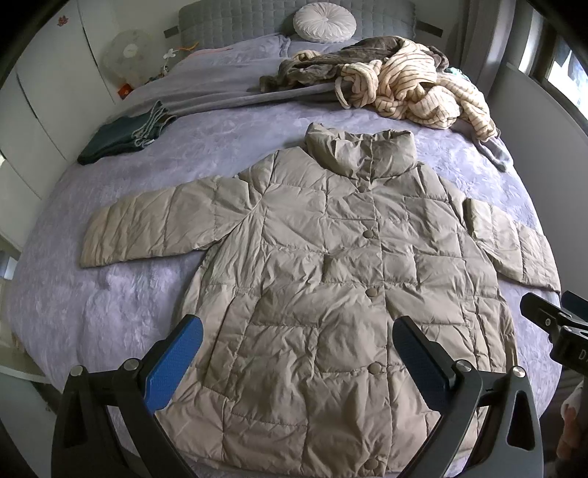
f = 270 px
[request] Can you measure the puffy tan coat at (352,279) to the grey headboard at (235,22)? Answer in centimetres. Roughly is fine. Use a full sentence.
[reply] Measured in 3D, the distance from the puffy tan coat at (352,279) to the grey headboard at (235,22) is 85 centimetres.
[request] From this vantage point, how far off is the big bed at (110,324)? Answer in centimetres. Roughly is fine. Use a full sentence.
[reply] The z-distance from the camera to the big bed at (110,324) is 23 centimetres.
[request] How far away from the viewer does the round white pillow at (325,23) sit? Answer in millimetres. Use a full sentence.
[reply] In camera coordinates, the round white pillow at (325,23) has a depth of 577 millimetres.
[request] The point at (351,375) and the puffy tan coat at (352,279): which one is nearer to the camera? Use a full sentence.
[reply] Between the point at (351,375) and the puffy tan coat at (352,279), the lens is nearest to the point at (351,375).
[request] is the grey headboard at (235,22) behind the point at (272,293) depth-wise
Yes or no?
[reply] Yes
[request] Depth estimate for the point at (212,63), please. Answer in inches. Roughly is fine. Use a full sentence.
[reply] Along the camera's viewing axis, the point at (212,63) is 20 inches out.
